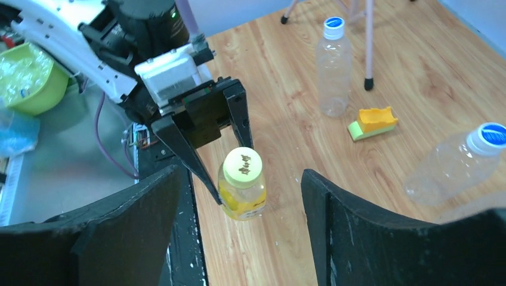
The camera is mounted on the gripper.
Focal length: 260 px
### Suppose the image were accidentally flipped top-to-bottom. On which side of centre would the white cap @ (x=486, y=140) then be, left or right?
right

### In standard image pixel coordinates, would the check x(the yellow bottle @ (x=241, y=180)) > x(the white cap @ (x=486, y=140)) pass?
no

